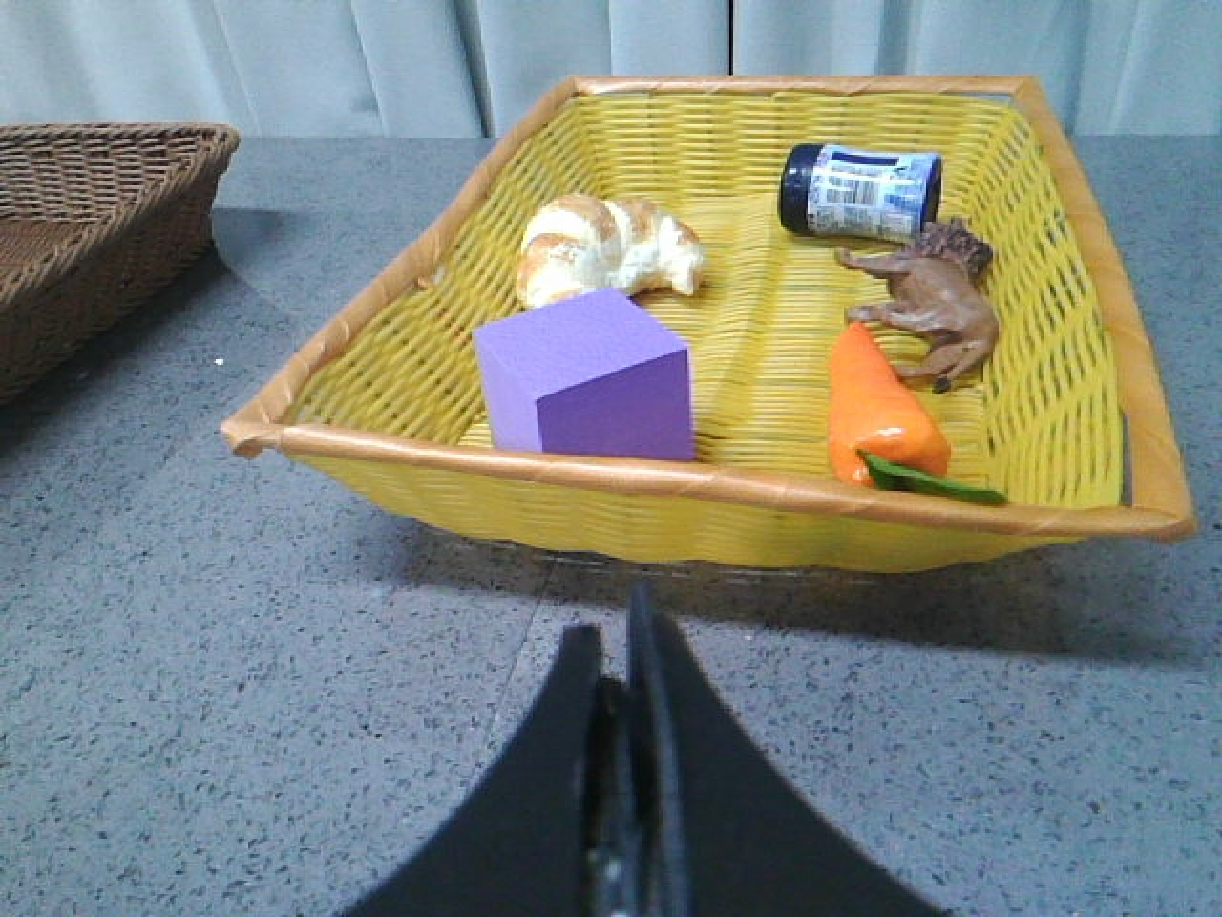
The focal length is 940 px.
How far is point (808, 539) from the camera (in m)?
0.290
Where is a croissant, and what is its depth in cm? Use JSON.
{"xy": [587, 243], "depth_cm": 45.5}
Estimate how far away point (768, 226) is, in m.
0.549
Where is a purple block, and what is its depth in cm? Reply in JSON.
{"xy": [587, 377], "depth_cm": 31.5}
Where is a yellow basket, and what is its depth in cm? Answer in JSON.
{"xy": [375, 402], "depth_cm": 36.9}
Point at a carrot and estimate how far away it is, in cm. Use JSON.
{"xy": [875, 415], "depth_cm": 32.5}
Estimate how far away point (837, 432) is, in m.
0.331
